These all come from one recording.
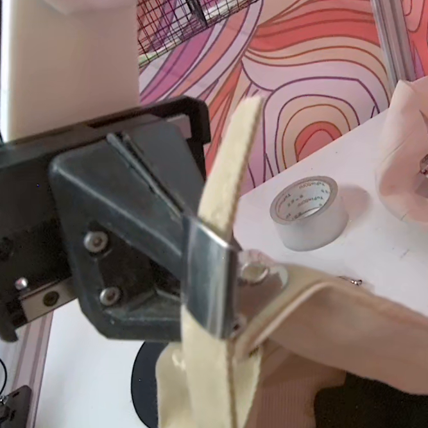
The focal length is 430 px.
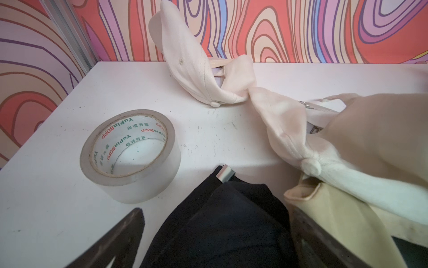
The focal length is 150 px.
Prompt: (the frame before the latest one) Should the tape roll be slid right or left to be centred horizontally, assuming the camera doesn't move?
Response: left

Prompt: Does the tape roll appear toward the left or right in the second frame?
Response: left

